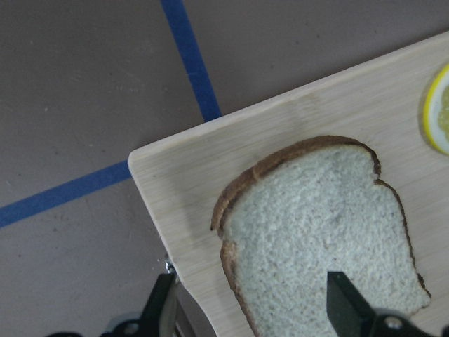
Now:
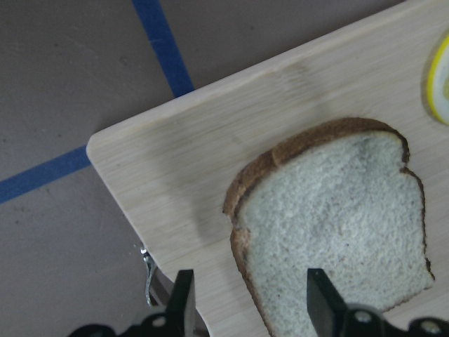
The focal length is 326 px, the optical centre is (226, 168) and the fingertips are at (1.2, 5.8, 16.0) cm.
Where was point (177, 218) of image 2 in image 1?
[201, 230]
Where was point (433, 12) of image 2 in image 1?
[423, 57]
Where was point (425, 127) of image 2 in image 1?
[425, 155]
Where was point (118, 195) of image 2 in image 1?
[151, 204]
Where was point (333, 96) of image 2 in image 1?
[342, 123]
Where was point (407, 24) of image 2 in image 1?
[402, 66]
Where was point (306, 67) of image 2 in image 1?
[318, 98]
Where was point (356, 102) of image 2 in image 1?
[362, 130]
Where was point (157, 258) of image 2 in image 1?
[180, 270]
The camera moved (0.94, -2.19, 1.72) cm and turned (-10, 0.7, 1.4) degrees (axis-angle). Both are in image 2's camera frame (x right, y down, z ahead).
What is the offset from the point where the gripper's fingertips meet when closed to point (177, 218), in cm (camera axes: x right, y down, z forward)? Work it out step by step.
In image 1: (201, 230)
Lens distortion: small
With the camera's turn undone = (201, 230) rotated by (10, -0.7, -1.4) degrees = (198, 173)
Parallax in y = 173 - 218 = -45 px
Pixels from centre = 173 - 168 = 5 px
Depth = (focal length * move down - pixels from centre * move ahead) / parallax = (326 * (-2.19) - 5 * 1.72) / (-45) = (-713.94 - 8.6) / (-45) = -722.54 / (-45) = 16.1 cm
Right of the camera = (x - centre x) * depth / focal length = (177 - 226) * 16.1 / 326 = -2.4 cm
Down from the camera = (y - centre y) * depth / focal length = (218 - 168) * 16.1 / 326 = 2.5 cm
From the fingertips = (right, down, depth) - fingertips = (-2.4, 2.5, 16.1) - (1.2, 5.8, 16.0) = (-3.6, -3.3, 0.1) cm
Would closing now pinch that exact spot? no
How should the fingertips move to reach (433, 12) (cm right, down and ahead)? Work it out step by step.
In image 1: (423, 57)
Lens distortion: small
With the camera's turn undone = (423, 57) rotated by (10, -0.7, -1.4) degrees = (430, -15)
Parallax in y = -15 - 12 = -27 px
Pixels from centre = -15 - 168 = -183 px
Depth = (focal length * move down - pixels from centre * move ahead) / parallax = (326 * (-2.19) - (-183) * 1.72) / (-27) = (-713.94 - (-314.76)) / (-27) = -399.18 / (-27) = 14.8 cm
Right of the camera = (x - centre x) * depth / focal length = (433 - 226) * 14.8 / 326 = 9.4 cm
Down from the camera = (y - centre y) * depth / focal length = (12 - 168) * 14.8 / 326 = -7.1 cm
From the fingertips = (right, down, depth) - fingertips = (9.4, -7.1, 14.8) - (1.2, 5.8, 16.0) = (8.2, -12.9, -1.2) cm
Would closing now pinch that exact spot? no
